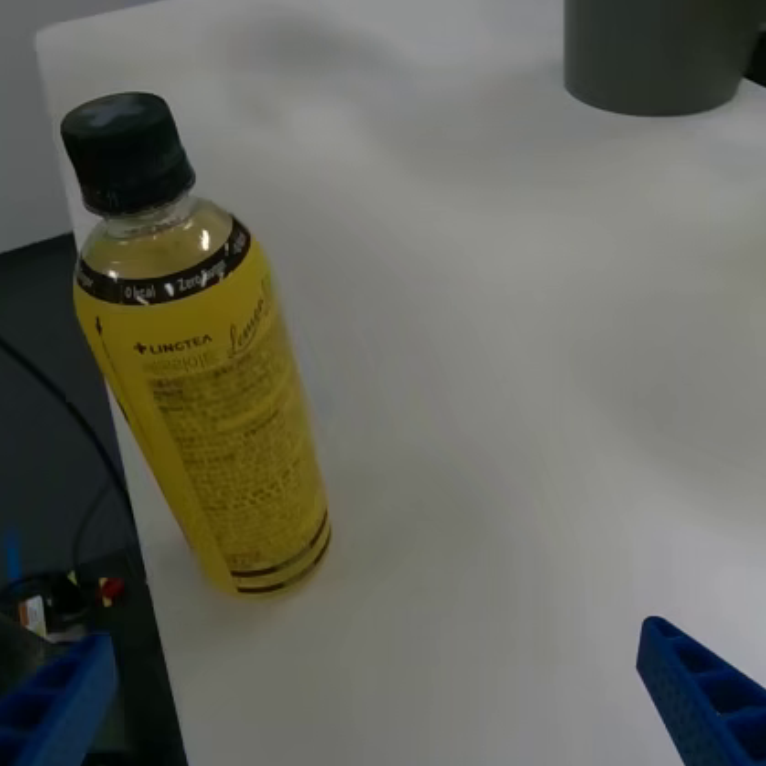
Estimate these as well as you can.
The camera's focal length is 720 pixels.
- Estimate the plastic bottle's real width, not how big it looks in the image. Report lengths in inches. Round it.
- 2 inches
